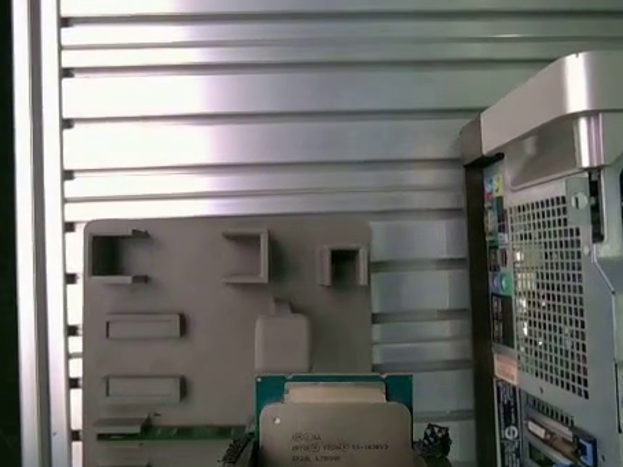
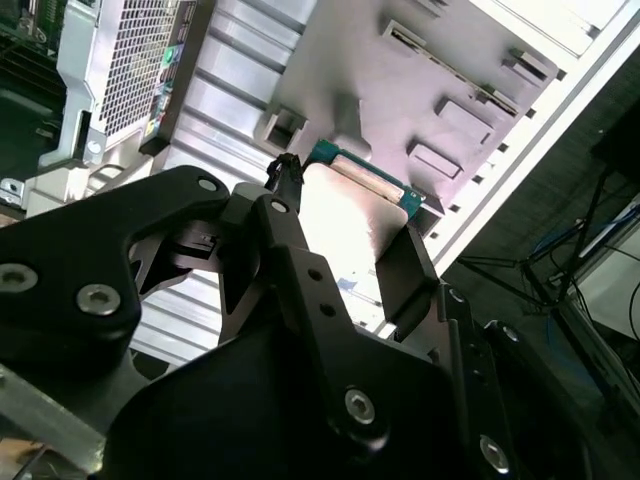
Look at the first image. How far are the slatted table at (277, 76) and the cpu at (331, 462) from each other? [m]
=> 0.338 metres
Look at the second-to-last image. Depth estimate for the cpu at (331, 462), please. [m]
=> 0.149 metres
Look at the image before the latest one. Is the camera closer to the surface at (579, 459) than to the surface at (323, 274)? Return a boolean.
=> true
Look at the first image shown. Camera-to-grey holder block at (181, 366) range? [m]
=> 0.407 metres
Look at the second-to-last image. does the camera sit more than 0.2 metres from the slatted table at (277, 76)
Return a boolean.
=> true
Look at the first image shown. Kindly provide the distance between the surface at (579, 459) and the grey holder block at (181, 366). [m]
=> 0.271 metres
